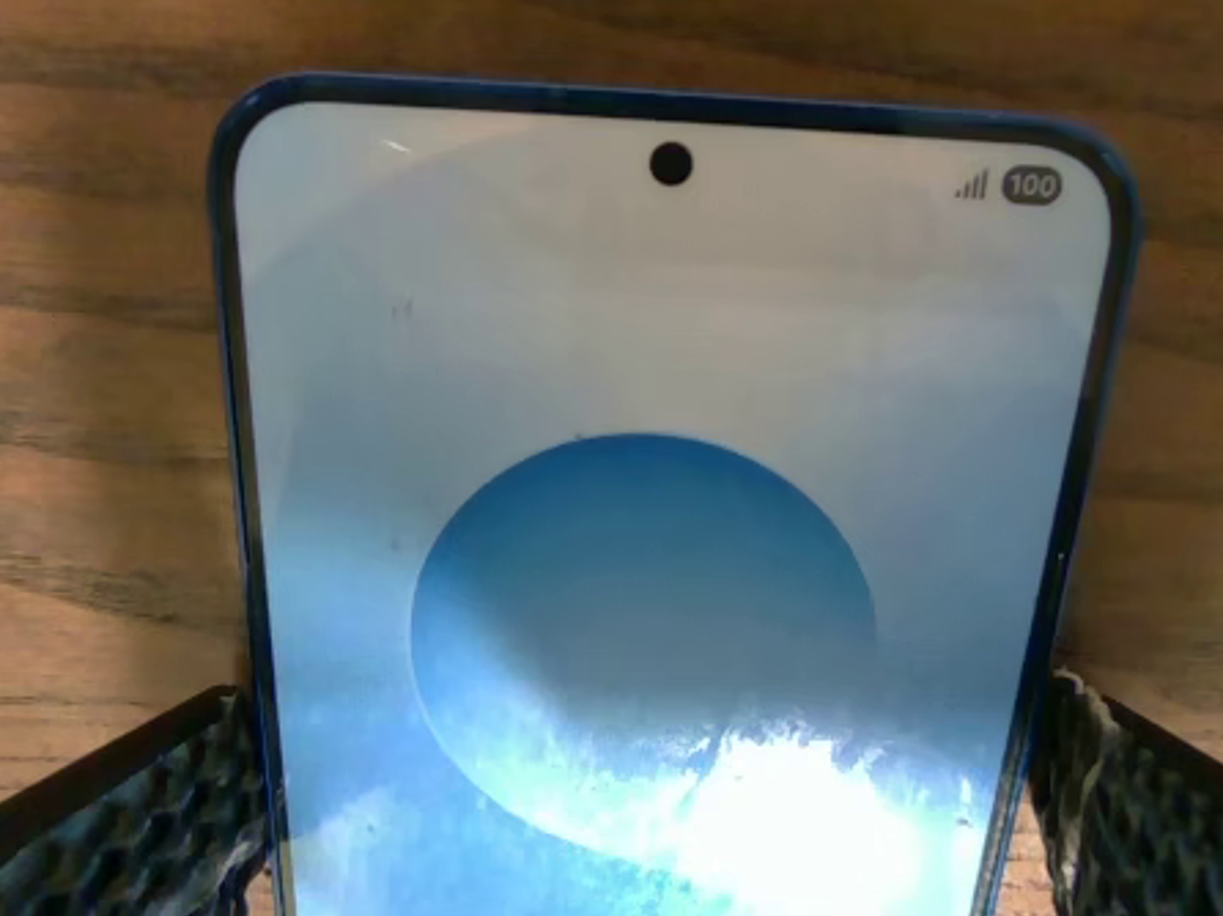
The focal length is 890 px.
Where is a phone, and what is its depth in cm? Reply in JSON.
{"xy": [670, 344], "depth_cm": 7.4}
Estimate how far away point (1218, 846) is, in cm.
6.8
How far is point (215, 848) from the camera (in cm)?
8.5
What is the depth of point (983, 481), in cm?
7.8
